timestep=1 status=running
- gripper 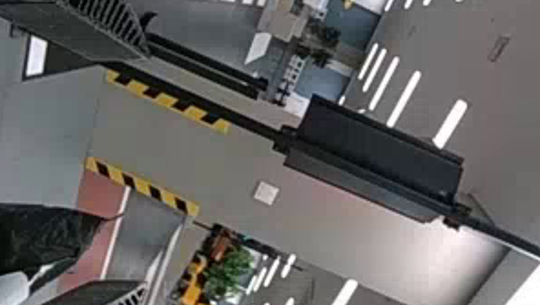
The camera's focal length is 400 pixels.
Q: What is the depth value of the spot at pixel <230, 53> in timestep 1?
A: 17.2 ft
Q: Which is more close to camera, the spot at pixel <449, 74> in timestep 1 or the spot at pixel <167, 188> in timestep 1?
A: the spot at pixel <167, 188> in timestep 1
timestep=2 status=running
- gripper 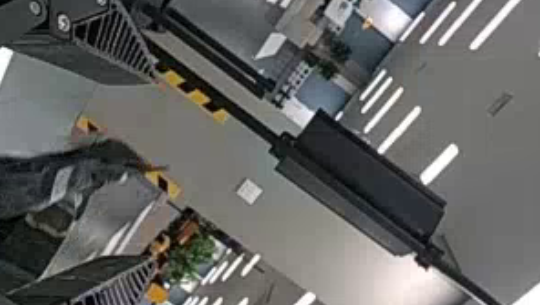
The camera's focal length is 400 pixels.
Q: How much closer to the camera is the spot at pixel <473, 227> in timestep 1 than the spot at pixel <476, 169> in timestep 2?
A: 6.1 ft
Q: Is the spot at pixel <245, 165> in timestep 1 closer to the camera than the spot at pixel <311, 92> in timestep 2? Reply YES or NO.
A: YES
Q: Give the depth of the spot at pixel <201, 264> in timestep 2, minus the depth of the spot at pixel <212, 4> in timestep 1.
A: 19.6 ft
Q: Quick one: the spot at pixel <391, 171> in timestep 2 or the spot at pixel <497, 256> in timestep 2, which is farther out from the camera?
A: the spot at pixel <497, 256> in timestep 2
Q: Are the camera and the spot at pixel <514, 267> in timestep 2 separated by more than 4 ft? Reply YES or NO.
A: YES
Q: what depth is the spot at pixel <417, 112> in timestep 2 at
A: 20.1 ft
